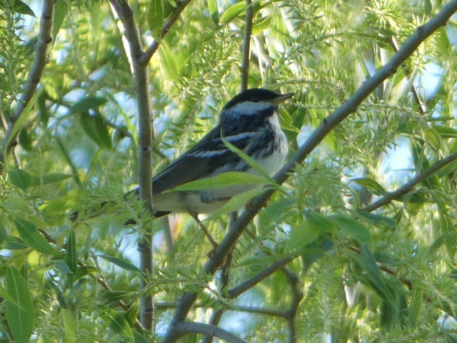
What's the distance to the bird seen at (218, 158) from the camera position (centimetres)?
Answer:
53.5 centimetres
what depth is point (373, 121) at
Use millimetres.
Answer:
338 millimetres
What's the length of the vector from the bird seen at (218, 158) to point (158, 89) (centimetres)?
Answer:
9.8 centimetres
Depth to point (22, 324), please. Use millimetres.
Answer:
282 millimetres
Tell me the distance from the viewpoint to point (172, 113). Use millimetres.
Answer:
447 millimetres
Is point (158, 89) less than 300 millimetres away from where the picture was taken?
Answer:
No
